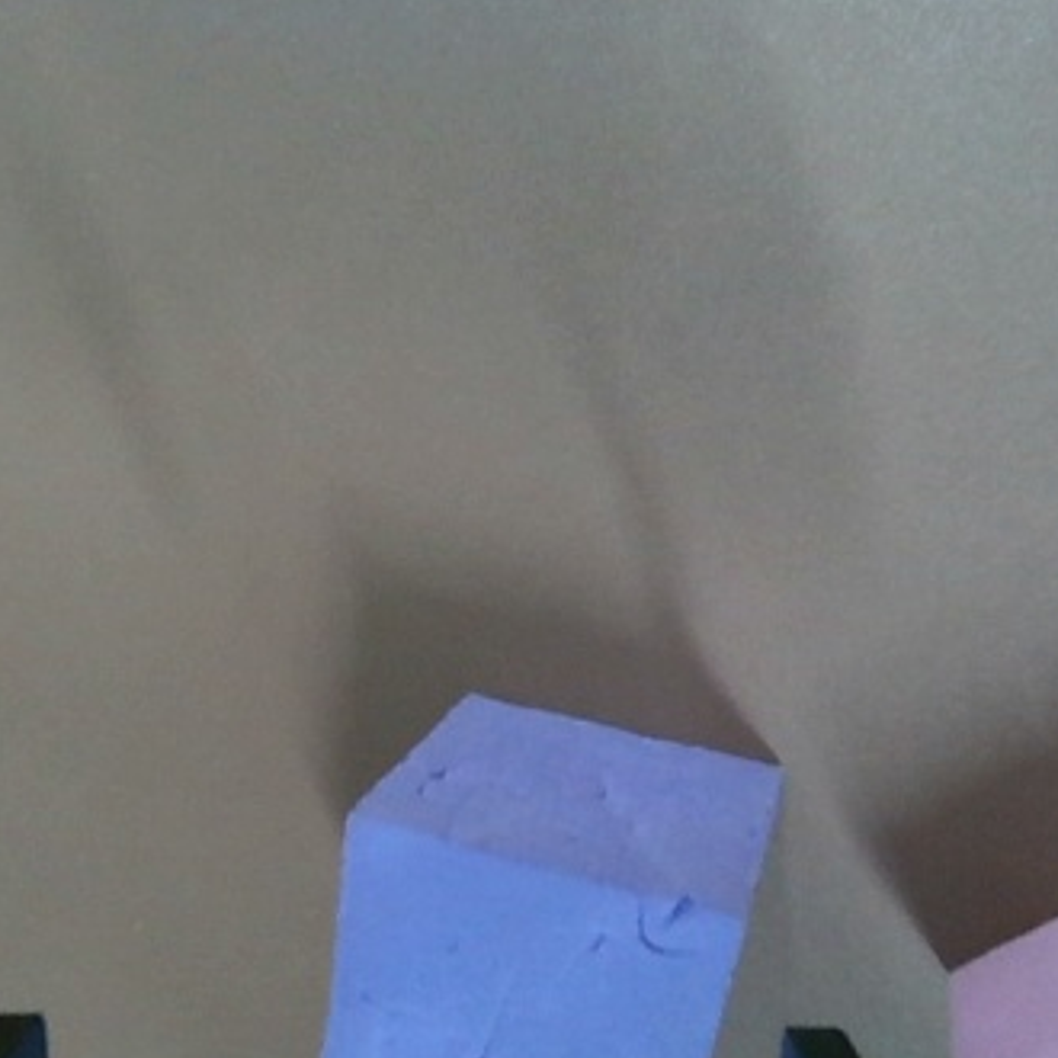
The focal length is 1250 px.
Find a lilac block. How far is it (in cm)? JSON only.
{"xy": [553, 870], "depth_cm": 18.5}
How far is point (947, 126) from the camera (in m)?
0.194
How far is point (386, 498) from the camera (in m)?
0.238
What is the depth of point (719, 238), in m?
0.208
